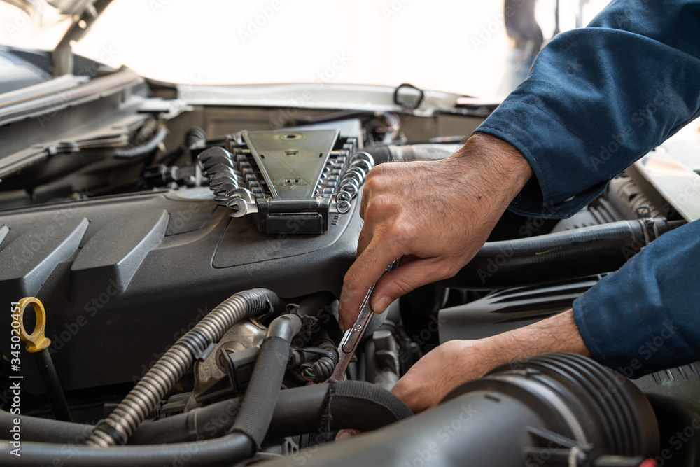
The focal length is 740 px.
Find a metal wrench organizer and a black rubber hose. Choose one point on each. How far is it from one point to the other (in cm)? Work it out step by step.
Metal wrench organizer: pixel (287, 177), depth ≈ 81.1 cm
Black rubber hose: pixel (556, 255), depth ≈ 84.3 cm
Offset in the image plane ≈ 31.4 cm
Depth offset = 84.3 − 81.1 = 3.2 cm
Straight-line distance = √(offset in the image plane² + depth offset²) = √(31.4² + 3.2²) = 31.6 cm
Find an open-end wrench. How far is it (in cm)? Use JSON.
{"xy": [355, 331], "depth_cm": 75.5}
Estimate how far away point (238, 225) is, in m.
0.786
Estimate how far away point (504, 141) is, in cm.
77.0
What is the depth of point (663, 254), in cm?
64.8
